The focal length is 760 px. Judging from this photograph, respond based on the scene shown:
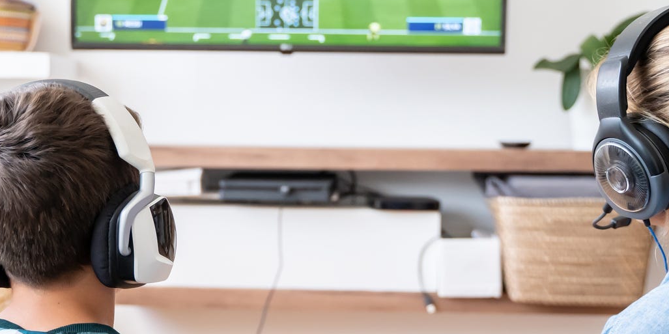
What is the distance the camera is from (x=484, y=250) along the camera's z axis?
84.4 inches

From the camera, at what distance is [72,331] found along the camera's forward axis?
746mm

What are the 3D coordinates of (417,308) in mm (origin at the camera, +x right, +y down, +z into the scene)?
(225, 386, 2145)

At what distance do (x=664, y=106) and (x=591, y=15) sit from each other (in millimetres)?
1700

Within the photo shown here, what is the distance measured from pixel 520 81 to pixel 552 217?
1.72 ft

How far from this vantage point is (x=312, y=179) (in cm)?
218

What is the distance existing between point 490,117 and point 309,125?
57cm

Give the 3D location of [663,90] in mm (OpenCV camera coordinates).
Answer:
(334, -79, 787)

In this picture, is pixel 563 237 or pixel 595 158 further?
pixel 563 237

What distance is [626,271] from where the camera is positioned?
2114mm

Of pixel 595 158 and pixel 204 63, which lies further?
pixel 204 63

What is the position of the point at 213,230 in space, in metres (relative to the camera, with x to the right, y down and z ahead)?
(-0.35, 0.18, 2.19)

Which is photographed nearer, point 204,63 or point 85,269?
point 85,269

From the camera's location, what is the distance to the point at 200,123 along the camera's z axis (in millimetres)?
2392

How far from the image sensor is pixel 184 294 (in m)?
2.16

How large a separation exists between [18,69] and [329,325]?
4.02ft

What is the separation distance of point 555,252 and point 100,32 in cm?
142

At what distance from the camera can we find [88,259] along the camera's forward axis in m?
0.82

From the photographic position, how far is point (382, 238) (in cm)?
221

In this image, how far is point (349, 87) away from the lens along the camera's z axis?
2.39m

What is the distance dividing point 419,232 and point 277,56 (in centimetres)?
70
